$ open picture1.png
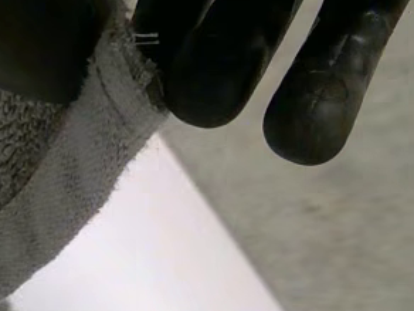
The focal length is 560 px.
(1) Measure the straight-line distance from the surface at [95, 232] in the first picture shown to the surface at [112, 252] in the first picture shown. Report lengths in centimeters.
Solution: 2.4
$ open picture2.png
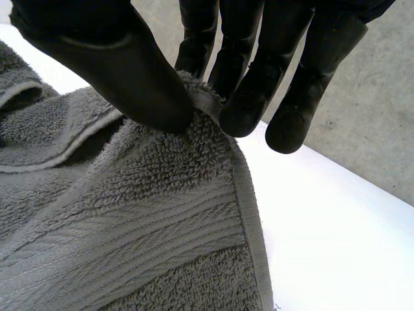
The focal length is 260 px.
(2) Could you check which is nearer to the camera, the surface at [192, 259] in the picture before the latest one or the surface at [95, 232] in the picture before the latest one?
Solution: surface at [95, 232] in the picture before the latest one
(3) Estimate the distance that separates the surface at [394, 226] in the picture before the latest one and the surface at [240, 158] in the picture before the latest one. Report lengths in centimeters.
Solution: 19.6
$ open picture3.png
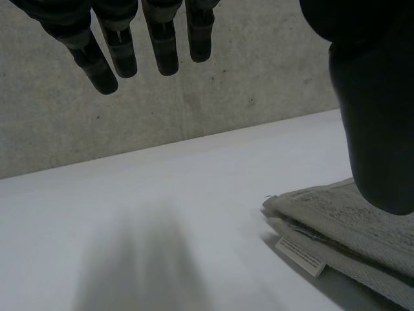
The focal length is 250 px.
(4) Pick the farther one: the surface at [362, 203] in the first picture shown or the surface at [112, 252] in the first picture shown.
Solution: surface at [362, 203] in the first picture shown
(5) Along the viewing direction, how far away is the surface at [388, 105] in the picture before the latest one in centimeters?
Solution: 53.6
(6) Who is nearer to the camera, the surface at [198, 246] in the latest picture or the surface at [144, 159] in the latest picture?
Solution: surface at [198, 246] in the latest picture
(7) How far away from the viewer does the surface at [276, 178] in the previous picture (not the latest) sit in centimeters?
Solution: 46.1
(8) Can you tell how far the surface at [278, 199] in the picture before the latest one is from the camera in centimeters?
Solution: 41.3
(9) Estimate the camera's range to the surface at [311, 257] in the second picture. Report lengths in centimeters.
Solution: 33.1
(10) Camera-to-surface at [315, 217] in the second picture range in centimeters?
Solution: 40.1
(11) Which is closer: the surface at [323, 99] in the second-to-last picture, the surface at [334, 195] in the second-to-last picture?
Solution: surface at [334, 195] in the second-to-last picture
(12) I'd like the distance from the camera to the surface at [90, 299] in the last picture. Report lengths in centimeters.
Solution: 22.5
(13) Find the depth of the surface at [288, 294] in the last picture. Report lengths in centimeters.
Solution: 21.3
